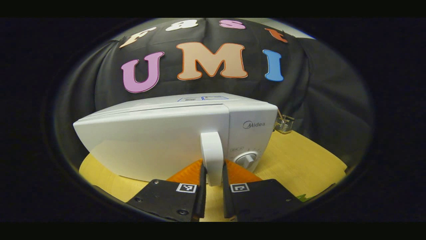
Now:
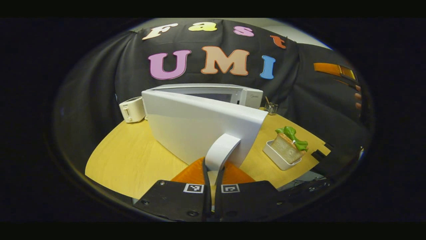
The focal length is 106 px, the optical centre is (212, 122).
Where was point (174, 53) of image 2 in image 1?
[145, 58]
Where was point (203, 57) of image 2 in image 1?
[180, 57]
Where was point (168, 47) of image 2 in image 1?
[141, 52]
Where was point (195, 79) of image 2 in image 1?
[174, 88]
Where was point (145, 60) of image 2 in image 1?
[119, 70]
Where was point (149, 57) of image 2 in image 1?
[122, 66]
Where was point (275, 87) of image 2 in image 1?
[286, 92]
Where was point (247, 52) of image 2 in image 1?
[241, 46]
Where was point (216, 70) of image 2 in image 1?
[199, 74]
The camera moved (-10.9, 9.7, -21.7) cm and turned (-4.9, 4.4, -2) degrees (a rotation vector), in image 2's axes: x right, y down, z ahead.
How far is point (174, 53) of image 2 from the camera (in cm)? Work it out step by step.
In image 1: (145, 58)
Lens distortion: too large to triangulate
Estimated depth ≈ 53.4 cm
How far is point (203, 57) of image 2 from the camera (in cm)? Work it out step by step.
In image 1: (180, 57)
Lens distortion: too large to triangulate
Estimated depth ≈ 58.8 cm
